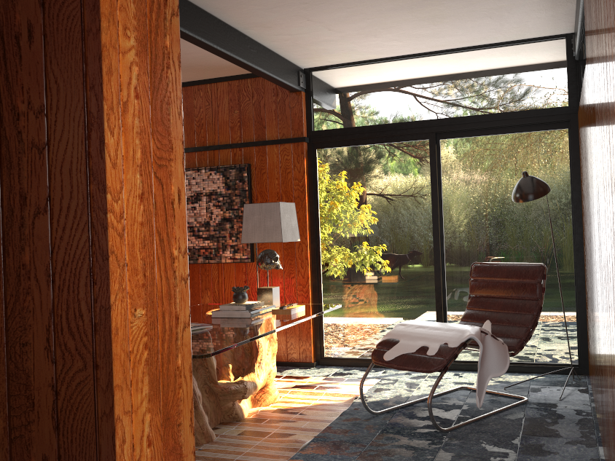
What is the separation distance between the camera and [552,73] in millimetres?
4871

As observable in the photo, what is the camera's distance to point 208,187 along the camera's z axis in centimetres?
581

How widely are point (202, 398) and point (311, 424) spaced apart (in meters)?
0.67

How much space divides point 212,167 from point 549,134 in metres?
2.86

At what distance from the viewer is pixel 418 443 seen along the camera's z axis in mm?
3455

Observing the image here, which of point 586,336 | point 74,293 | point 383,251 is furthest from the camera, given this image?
point 383,251

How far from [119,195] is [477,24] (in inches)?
146

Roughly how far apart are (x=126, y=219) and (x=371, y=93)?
163 inches

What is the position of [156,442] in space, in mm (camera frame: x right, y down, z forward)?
(-373, 524, 1611)

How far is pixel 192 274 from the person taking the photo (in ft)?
19.6

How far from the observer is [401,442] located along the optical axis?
11.4ft

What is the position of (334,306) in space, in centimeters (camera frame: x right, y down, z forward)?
(19, 52, 442)

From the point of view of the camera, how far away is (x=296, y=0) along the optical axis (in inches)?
156

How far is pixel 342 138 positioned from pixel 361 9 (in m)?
1.47

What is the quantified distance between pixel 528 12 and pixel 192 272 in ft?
11.7

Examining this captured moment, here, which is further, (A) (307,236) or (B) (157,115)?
(A) (307,236)

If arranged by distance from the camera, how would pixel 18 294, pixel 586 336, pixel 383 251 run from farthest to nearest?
pixel 383 251, pixel 586 336, pixel 18 294

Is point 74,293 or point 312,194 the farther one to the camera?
point 312,194

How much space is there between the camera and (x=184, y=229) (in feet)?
5.81

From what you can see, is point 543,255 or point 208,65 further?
point 208,65

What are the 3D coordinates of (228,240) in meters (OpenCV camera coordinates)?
(-0.70, 0.09, 5.75)

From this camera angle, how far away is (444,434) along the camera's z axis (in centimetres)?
358

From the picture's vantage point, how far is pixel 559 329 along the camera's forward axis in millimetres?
4914
